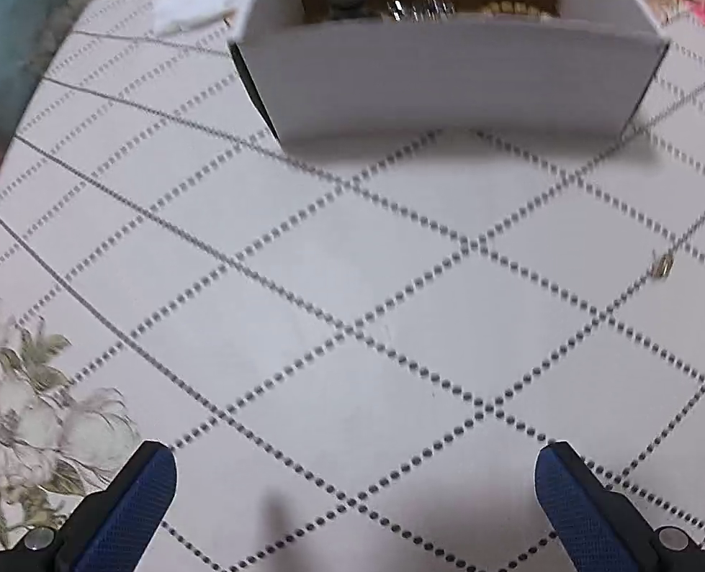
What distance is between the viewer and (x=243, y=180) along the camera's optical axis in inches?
8.15

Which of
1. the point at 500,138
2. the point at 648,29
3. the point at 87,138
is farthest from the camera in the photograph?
the point at 87,138

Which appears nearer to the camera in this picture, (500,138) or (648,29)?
(648,29)

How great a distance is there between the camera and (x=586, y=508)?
0.07 metres

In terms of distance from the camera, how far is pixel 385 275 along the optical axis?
180 mm

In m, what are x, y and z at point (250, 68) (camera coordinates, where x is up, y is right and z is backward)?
(0.089, -0.041, -0.161)

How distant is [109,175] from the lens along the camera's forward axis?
0.739 feet

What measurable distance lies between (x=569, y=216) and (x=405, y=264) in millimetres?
78

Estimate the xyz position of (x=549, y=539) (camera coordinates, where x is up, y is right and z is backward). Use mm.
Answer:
(-94, 75, -133)

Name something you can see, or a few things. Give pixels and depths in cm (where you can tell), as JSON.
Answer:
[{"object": "beaded bracelet", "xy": [515, 10]}, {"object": "white cardboard box", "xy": [451, 80], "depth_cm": 16.8}]

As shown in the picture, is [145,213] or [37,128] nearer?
[145,213]

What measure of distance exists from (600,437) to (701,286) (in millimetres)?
90

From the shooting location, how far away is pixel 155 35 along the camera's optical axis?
273mm

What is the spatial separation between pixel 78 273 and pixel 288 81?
14.7 centimetres

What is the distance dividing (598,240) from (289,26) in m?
0.19

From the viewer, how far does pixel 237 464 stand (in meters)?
0.16

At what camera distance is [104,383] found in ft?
0.59

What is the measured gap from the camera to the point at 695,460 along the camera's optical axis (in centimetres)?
13.2
